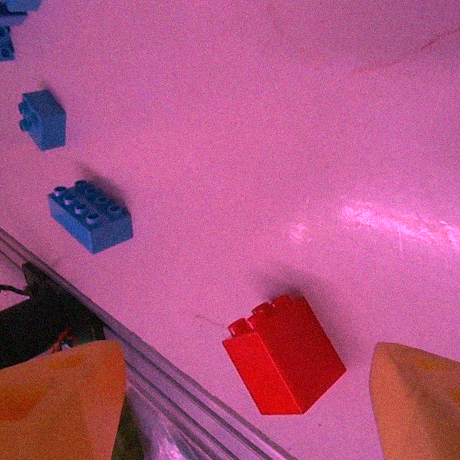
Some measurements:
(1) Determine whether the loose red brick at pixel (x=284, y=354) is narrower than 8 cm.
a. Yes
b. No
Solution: a. Yes
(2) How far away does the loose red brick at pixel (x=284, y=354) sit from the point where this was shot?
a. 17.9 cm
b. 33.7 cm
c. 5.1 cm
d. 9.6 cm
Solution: a. 17.9 cm
